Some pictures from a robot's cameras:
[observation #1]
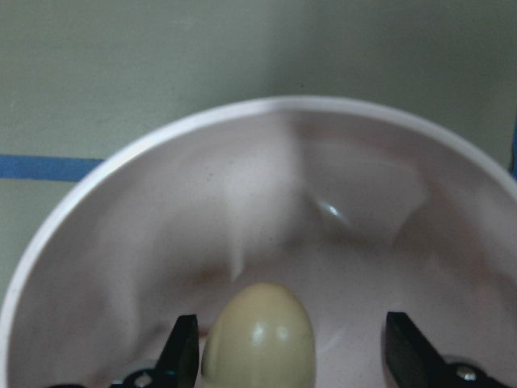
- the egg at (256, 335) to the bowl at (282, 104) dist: 8.1 cm
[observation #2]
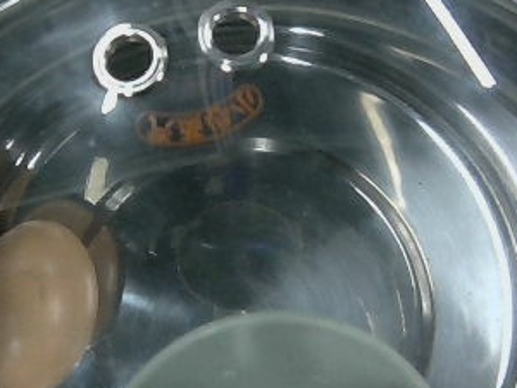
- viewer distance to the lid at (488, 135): 24.0 cm
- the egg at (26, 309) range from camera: 24.7 cm
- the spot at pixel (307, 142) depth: 26.7 cm
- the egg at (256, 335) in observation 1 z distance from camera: 12.8 cm
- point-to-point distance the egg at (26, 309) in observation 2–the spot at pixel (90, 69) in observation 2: 7.9 cm
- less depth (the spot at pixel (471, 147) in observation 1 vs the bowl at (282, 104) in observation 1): the bowl at (282, 104) in observation 1
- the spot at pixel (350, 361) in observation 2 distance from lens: 15.8 cm
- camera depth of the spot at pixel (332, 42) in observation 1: 15.0 cm
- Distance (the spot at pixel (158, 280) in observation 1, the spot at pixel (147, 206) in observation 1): 3.5 cm
